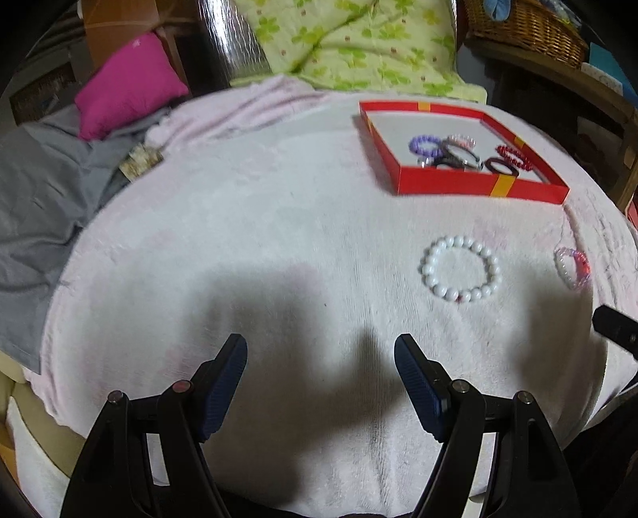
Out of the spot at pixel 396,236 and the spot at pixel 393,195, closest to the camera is the spot at pixel 396,236.
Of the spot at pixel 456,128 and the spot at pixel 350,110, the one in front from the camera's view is the spot at pixel 456,128.
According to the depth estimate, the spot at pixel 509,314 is 0.14 metres from the camera.
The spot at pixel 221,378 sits 0.08 metres from the camera.
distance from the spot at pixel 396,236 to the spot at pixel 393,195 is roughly 0.06 metres
